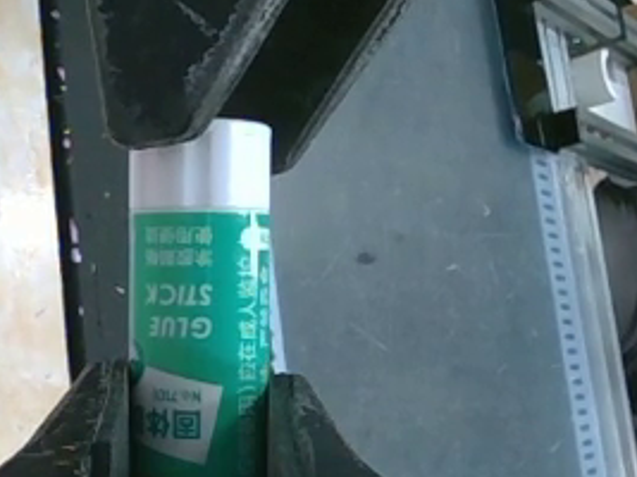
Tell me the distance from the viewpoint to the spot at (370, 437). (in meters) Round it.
The depth is 0.54 m.
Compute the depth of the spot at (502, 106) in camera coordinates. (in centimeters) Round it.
I'd say 78 cm.
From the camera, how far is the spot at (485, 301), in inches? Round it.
Approximately 27 in.
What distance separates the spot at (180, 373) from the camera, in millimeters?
134 mm from the camera.
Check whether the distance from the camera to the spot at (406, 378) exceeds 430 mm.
Yes.
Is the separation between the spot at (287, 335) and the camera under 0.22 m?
No.
